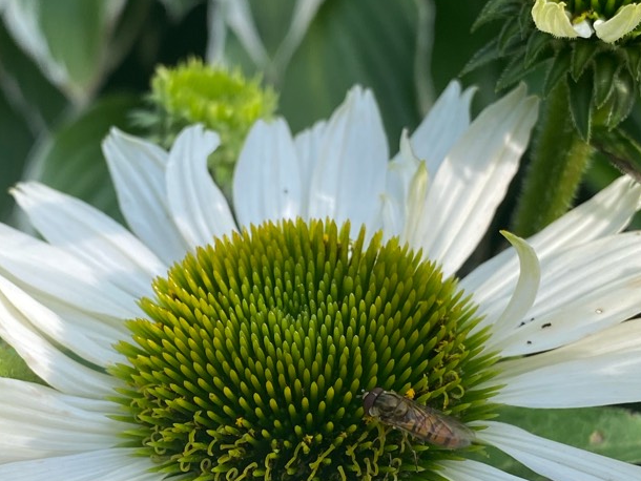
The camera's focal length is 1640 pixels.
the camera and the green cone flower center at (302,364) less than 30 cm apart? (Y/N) Y
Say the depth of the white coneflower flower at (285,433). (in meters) It's roughly 0.180 m from the lens.
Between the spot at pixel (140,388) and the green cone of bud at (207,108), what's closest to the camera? It looks like the spot at pixel (140,388) is nearer.
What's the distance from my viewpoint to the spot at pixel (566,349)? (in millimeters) That's 180 mm.
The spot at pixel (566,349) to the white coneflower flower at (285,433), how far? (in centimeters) I'd say 3.2 cm.
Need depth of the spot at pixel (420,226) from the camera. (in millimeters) Roughly 194 mm.
